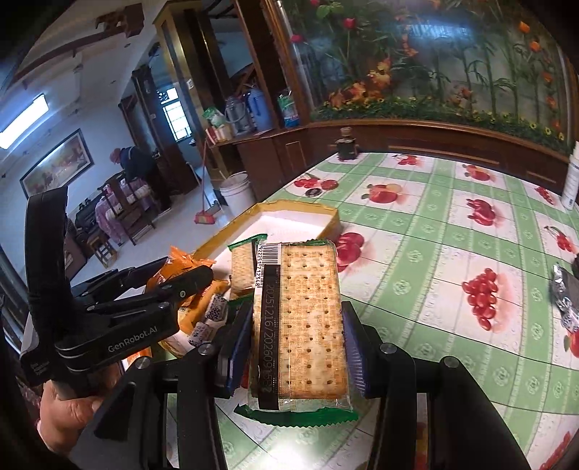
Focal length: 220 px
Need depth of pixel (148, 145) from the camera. 3380 millimeters.
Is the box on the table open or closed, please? Open
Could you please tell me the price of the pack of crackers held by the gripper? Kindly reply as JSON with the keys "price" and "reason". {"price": null, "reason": "The photo doesn't show what the pack of crackers costs, so I can't tell."}
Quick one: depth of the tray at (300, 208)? 370 millimeters.
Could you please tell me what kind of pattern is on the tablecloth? Red fruit and green checks
